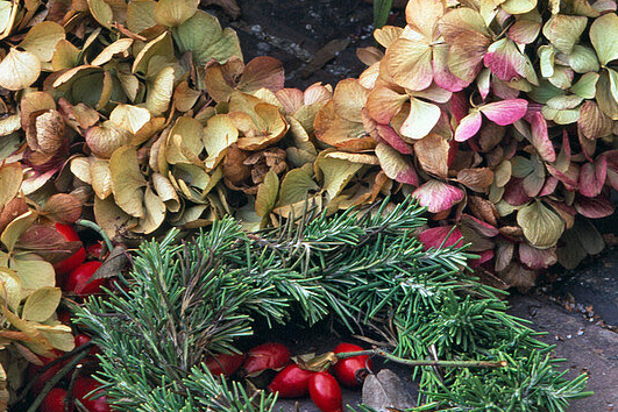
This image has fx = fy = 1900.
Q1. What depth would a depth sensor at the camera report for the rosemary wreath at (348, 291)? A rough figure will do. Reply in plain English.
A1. The camera is separated from the rosemary wreath at (348, 291) by 68 centimeters.

